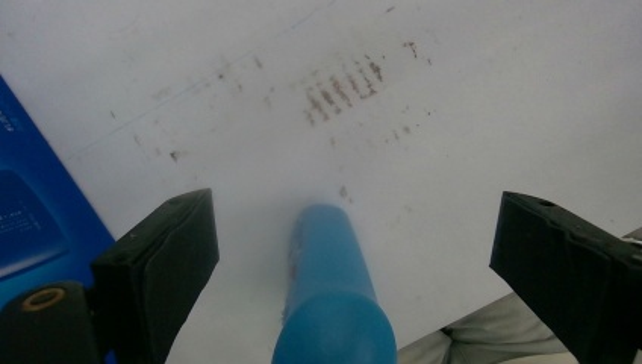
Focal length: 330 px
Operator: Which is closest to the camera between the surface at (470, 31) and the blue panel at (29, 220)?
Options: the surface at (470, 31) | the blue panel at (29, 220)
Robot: the blue panel at (29, 220)
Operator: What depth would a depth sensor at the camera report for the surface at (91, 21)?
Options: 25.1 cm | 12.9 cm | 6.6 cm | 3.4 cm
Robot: 25.1 cm
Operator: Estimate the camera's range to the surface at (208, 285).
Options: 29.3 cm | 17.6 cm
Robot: 29.3 cm
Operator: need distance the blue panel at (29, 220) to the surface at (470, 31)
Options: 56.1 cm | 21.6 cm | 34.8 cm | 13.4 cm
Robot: 34.8 cm
